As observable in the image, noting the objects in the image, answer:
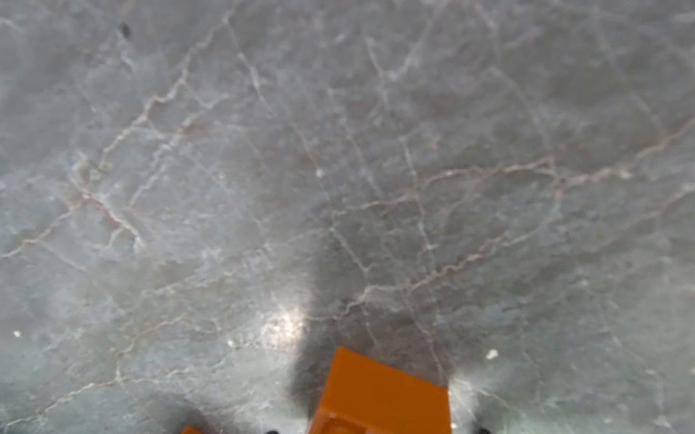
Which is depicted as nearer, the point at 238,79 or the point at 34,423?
the point at 238,79

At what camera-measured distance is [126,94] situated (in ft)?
0.255

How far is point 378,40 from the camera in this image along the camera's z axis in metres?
0.064

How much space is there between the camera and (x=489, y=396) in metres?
0.084

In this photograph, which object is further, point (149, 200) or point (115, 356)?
point (115, 356)

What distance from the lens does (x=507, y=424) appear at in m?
0.085

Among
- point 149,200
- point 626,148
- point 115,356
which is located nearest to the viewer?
point 626,148

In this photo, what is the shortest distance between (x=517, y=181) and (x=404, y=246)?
0.026 metres

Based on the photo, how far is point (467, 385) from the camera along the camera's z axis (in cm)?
8.4

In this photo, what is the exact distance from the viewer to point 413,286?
7.8 cm

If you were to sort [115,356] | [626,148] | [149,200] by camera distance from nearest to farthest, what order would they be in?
[626,148] < [149,200] < [115,356]

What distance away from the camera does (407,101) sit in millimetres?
66

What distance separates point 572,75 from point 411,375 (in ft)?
0.234

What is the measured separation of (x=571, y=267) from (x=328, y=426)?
0.061 m

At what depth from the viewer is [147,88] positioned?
7.6 cm

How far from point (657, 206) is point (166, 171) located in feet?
0.336

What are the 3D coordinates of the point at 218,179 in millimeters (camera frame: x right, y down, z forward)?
(-28, -7, 80)

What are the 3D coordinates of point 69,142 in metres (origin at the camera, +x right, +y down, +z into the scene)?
(-0.061, -0.015, 0.084)

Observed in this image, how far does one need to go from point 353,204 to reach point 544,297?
4.7 cm

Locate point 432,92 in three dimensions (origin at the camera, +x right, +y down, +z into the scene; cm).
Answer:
(1.6, -2.1, 6.5)

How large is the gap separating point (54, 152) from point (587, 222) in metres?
0.117

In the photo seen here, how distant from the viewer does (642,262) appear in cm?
6.6

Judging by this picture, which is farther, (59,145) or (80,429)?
(80,429)
